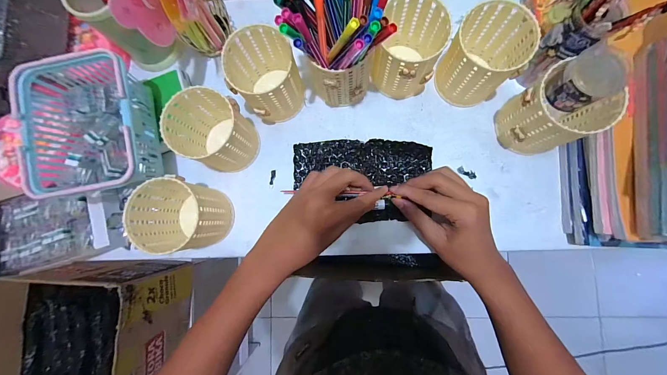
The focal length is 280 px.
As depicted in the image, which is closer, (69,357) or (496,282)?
(496,282)

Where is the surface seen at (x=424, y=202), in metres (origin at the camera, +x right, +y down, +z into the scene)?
(0.104, 0.018, 0.323)

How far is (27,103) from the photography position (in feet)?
1.092

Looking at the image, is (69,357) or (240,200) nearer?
(240,200)

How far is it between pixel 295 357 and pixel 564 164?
0.541m

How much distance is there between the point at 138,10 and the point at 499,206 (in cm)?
48.0

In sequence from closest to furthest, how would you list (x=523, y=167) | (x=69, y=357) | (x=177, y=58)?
1. (x=523, y=167)
2. (x=177, y=58)
3. (x=69, y=357)

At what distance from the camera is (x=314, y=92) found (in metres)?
0.418

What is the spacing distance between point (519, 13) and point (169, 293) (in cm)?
83.2

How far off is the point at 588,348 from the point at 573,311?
18.0 cm

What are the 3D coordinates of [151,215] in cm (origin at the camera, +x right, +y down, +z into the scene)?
(-24.3, 3.8, 37.5)

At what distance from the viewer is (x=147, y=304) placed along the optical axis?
60.5 centimetres

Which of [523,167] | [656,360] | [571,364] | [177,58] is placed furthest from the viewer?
[656,360]

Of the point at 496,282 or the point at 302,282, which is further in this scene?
the point at 302,282

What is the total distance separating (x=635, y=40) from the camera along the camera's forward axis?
1.104ft

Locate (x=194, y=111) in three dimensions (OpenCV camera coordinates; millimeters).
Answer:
(-184, -100, 372)

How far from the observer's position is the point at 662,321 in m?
1.326

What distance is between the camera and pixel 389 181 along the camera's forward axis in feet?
1.299

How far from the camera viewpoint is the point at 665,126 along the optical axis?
0.281 m

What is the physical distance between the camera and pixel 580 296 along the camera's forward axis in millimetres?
1397

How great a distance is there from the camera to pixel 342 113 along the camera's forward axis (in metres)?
0.412

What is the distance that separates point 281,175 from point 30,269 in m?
0.377

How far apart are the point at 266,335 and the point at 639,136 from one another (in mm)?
1510
